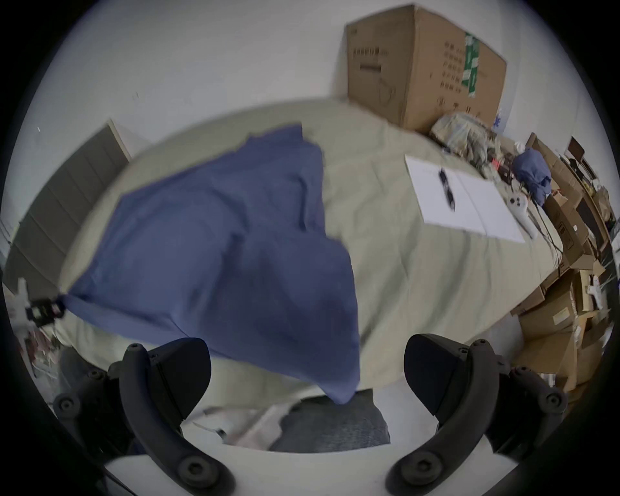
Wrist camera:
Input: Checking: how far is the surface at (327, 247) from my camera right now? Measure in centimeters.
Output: It's roughly 23.2 centimeters from the lens.
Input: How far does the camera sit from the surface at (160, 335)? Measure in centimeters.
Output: Its depth is about 17.2 centimeters.
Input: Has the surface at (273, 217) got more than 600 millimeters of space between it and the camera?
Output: no
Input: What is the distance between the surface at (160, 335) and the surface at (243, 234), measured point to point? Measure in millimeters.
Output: It comes to 187 millimeters.
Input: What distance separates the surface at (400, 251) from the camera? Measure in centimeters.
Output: 22.8 centimeters, roughly.
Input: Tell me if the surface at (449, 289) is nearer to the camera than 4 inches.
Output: no
